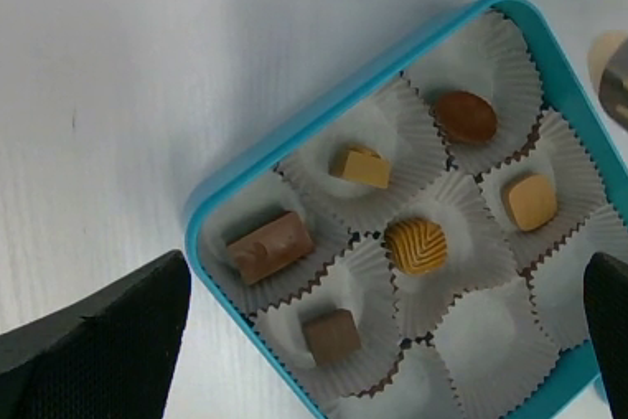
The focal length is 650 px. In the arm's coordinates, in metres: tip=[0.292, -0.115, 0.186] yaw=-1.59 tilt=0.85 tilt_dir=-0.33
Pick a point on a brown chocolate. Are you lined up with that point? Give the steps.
Brown chocolate: pixel (269, 249)
Going straight down, the gripper lands at: (274, 206)
Error right in the image ≈ -0.004 m
Error up in the image ≈ -0.019 m
Image right, in the arm's axes = (cos(yaw), sin(yaw)) = (cos(-1.59), sin(-1.59)) = (-0.019, -1.000)
Image up, in the arm's axes = (-sin(yaw), cos(yaw)) = (1.000, -0.019)
Move = error right · image right + error up · image up = -0.004 · (-0.019, -1.000) + (-0.019) · (1.000, -0.019) = (-0.019, 0.004) m
Target = tip + move = (0.292, -0.115) + (-0.019, 0.004) = (0.273, -0.111) m
Length of the move = √((-0.019)² + 0.004²) = 0.019 m
Lined up (within 0.02 m)? 0.019 < 0.02, so yes
